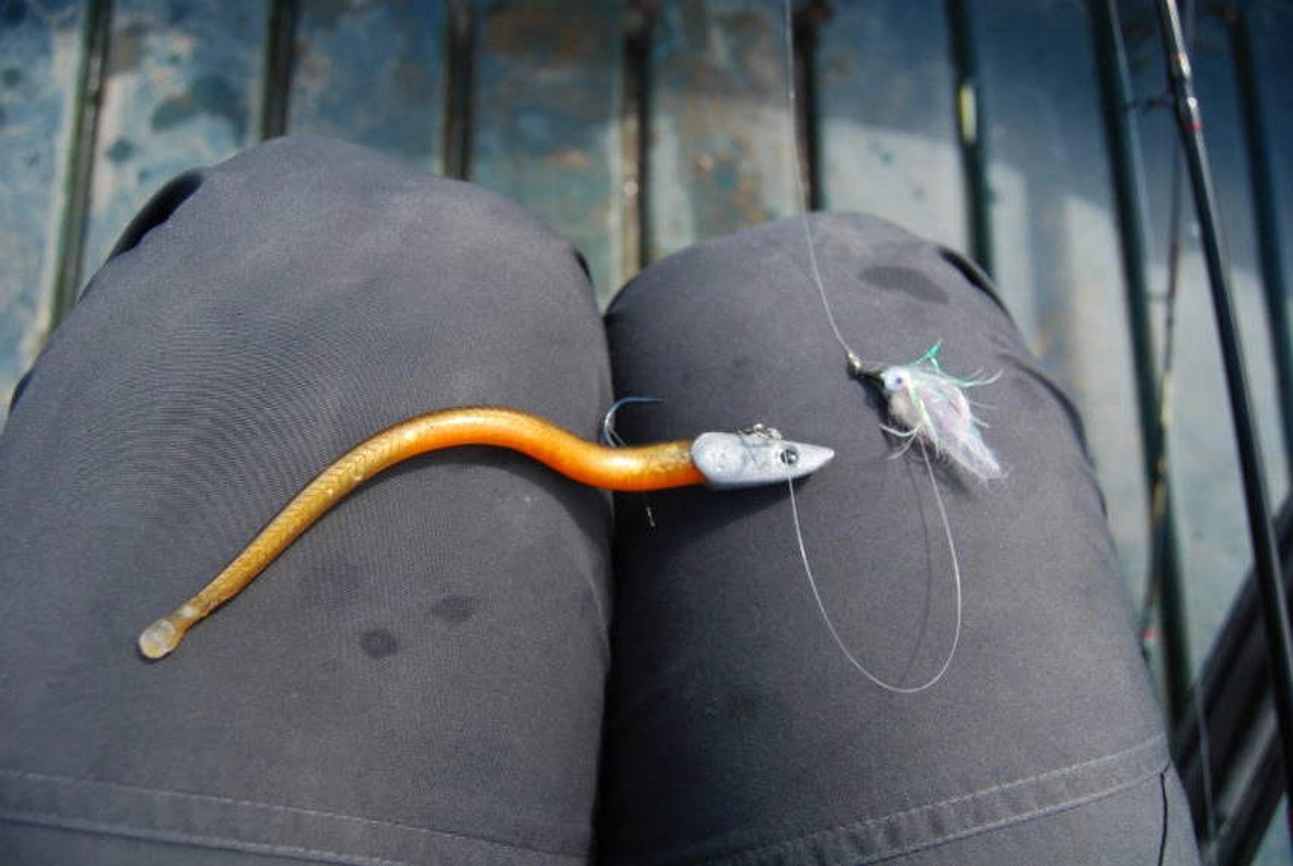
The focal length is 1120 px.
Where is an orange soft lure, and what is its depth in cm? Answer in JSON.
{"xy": [522, 437], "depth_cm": 40.8}
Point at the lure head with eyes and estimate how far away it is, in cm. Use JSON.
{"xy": [755, 457], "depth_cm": 40.1}
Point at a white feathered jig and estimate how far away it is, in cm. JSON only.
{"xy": [939, 414], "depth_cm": 40.8}
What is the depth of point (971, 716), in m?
0.37
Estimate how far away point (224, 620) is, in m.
0.35
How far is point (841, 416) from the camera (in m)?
0.42
